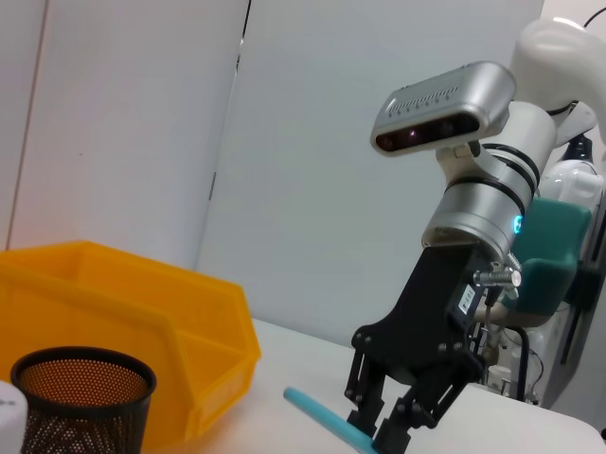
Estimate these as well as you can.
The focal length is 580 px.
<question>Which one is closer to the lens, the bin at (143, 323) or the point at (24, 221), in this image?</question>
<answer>bin at (143, 323)</answer>
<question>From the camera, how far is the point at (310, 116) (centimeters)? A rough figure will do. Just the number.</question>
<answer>85</answer>
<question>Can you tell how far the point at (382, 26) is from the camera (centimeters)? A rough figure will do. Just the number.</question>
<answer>81</answer>
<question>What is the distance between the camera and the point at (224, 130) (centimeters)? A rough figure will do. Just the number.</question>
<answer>88</answer>
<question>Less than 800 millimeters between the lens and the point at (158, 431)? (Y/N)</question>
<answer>Y.</answer>
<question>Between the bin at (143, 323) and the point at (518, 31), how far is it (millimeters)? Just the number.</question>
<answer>627</answer>
